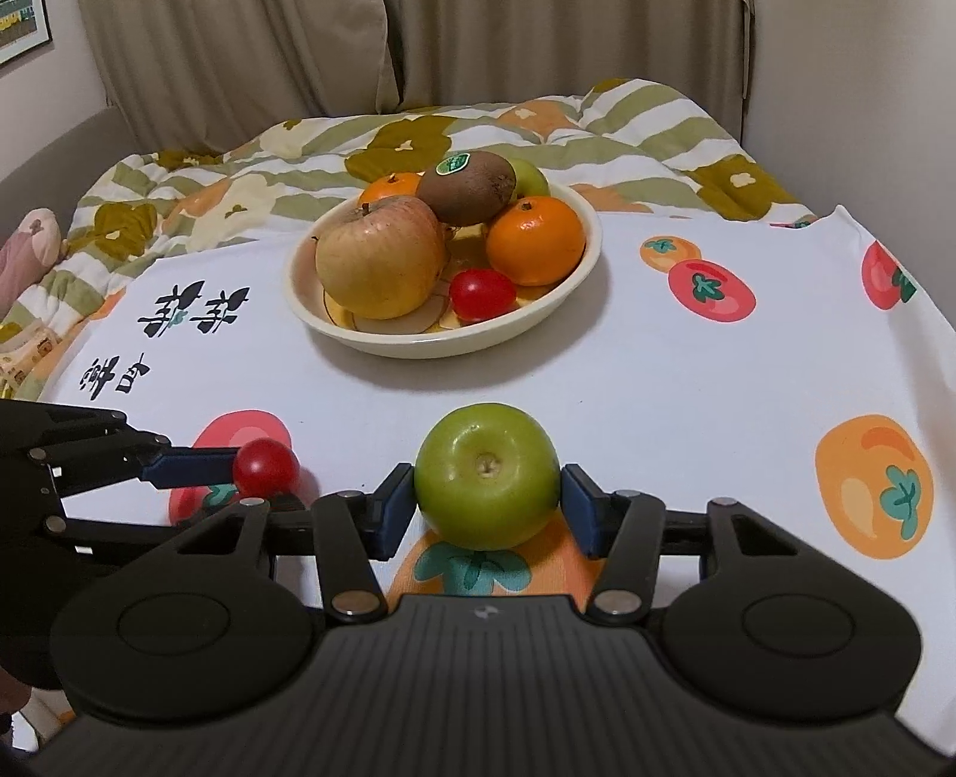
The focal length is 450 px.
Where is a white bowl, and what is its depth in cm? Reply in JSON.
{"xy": [300, 284], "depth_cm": 25.7}
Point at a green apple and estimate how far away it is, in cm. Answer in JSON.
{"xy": [486, 465], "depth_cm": 13.0}
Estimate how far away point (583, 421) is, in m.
0.203
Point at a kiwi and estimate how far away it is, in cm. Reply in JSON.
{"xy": [469, 187], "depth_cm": 22.9}
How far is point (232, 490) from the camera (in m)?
0.193
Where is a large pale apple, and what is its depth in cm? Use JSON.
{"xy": [380, 263], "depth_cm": 21.1}
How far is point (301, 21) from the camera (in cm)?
89.9
